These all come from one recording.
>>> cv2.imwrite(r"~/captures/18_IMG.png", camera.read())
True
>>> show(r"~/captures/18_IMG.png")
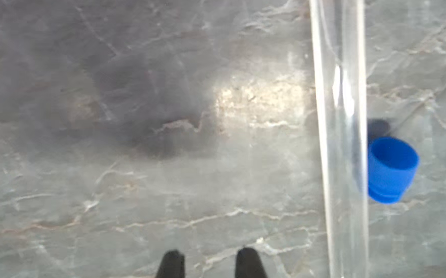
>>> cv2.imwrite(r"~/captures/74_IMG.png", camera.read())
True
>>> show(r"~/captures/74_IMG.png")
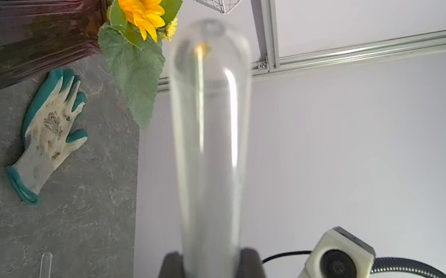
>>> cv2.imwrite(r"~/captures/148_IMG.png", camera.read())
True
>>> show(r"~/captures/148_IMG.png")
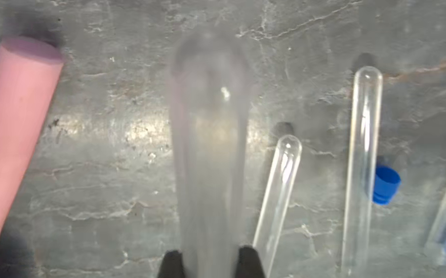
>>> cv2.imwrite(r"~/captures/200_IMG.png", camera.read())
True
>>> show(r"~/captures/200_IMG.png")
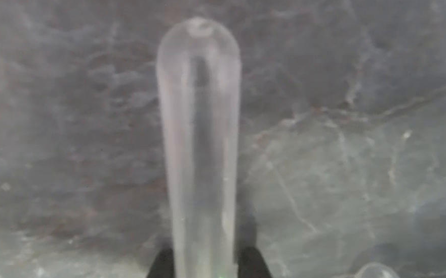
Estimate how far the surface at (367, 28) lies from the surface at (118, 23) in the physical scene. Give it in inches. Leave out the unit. 1.7
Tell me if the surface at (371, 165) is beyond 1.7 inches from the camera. yes
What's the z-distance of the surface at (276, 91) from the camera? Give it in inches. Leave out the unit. 2.6
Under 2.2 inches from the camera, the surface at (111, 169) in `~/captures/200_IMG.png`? no
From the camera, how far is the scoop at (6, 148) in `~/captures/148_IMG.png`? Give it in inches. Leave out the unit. 5.5
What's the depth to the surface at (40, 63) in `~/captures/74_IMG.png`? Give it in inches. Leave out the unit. 13.4
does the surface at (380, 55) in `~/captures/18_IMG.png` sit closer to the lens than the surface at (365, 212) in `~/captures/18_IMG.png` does yes
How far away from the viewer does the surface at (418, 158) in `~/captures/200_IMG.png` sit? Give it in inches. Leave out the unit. 3.4
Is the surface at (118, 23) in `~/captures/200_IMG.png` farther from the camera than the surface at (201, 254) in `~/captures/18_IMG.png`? no
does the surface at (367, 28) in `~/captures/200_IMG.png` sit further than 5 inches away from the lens no
